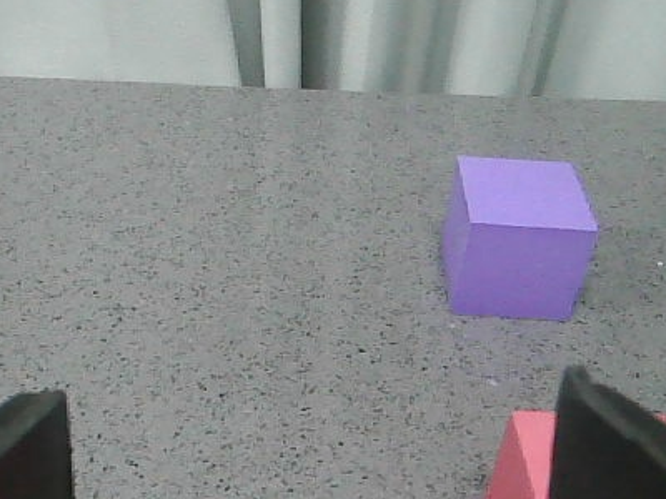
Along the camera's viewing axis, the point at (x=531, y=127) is 0.588 m out.
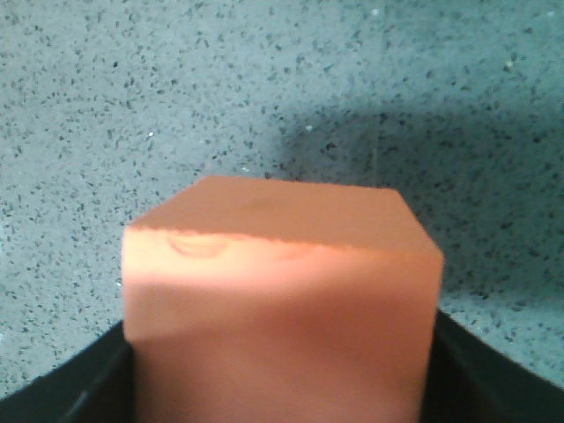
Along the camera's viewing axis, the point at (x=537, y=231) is 0.163 m out.
